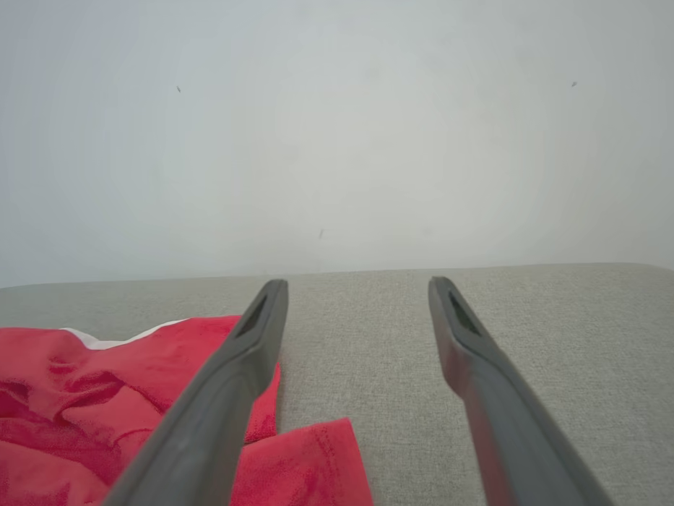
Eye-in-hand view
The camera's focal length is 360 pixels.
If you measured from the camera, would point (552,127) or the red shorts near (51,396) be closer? red shorts near (51,396)
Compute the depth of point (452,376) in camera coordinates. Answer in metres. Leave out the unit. 0.084
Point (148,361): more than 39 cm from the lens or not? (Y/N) N
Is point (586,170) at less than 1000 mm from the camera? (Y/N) Y
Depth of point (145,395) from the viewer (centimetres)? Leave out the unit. 24.0
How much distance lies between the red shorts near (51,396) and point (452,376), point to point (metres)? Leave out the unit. 0.280
